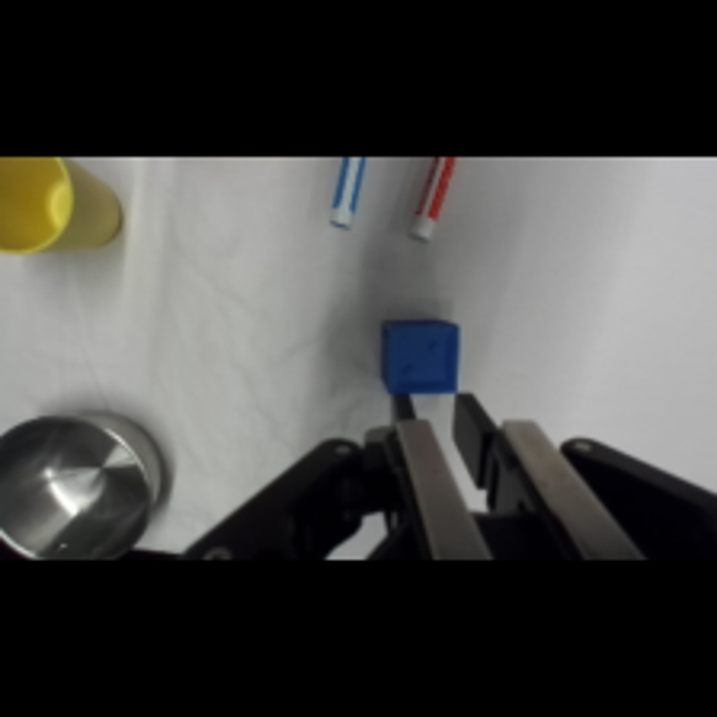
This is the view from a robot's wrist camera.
Q1. Pulling the yellow cup to centre it in the picture: is the leading edge its right or left side?
A1. Right.

Q2. If the cube located at column 420, row 353 is nudged a bit to the left in the camera view, does the horizontal gap between it and the yellow cup shrink?
A2. Yes.

